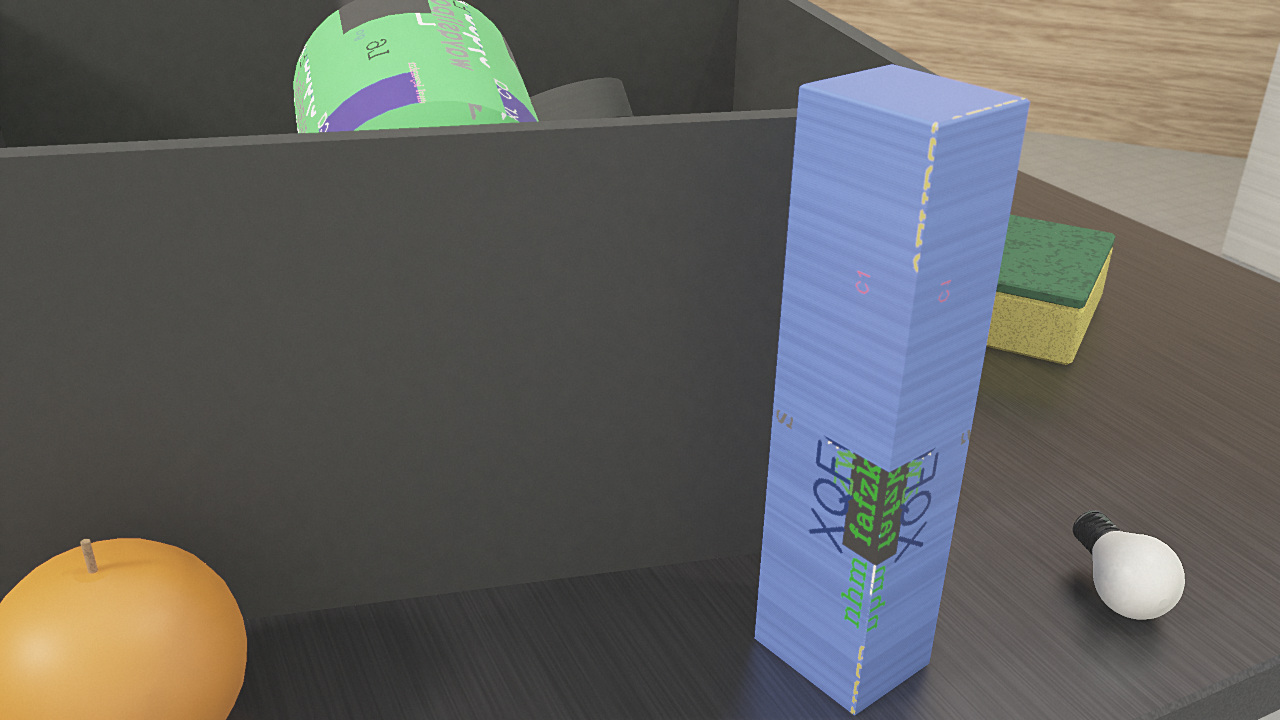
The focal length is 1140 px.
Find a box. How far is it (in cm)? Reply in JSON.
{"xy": [879, 366], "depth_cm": 30.9}
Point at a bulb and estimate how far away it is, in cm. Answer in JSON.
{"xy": [1130, 568], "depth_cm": 39.1}
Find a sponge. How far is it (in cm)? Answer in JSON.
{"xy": [1048, 288], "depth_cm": 56.3}
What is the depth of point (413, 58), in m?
0.361
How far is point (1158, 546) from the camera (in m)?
0.395
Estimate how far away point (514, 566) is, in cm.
41.3
